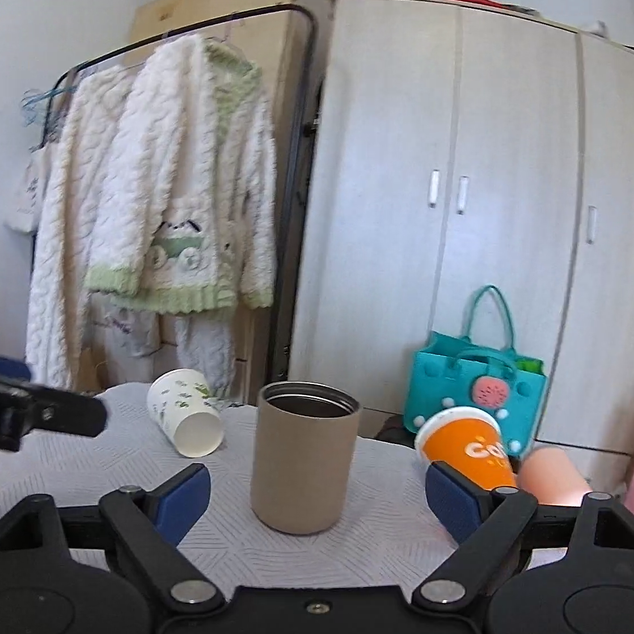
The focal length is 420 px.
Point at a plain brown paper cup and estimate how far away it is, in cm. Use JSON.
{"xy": [306, 433], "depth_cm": 27.9}
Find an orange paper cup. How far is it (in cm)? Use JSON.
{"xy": [460, 435], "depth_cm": 36.8}
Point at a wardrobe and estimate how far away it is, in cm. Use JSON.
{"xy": [511, 151], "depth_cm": 87.3}
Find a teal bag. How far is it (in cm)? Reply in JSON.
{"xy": [454, 371], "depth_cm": 84.7}
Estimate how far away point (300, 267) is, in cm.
107.7
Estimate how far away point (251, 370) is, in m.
1.324
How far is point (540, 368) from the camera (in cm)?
88.2
